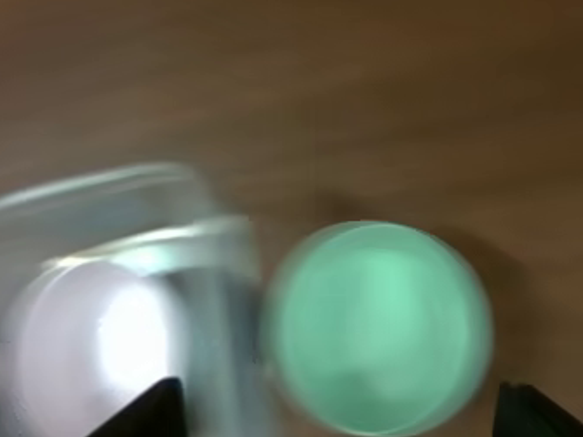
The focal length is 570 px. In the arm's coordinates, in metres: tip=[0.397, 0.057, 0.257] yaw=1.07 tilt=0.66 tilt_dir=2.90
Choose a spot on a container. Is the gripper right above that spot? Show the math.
Container: at (134, 216)
Going straight down, the gripper lands at: (441, 342)
Gap right in the picture ≈ -0.197 m
Gap up in the picture ≈ 0.078 m
Picture right, in the arm's axes = (cos(yaw), sin(yaw)) = (cos(1.07), sin(1.07)) = (0.480, 0.877)
Picture up, in the arm's axes = (-sin(yaw), cos(yaw)) = (-0.877, 0.480)
Move = gap right * picture right + gap up * picture up = -0.197 * (0.480, 0.877) + 0.078 * (-0.877, 0.480) = (-0.163, -0.135) m
Goal = tip + move = (0.397, 0.057) + (-0.163, -0.135) = (0.234, -0.078) m
Distance to move = sqrt((-0.163)^2 + (-0.135)^2) = 0.212 m
Lined up (within 0.02 m)? 0.212 >= 0.02, so no
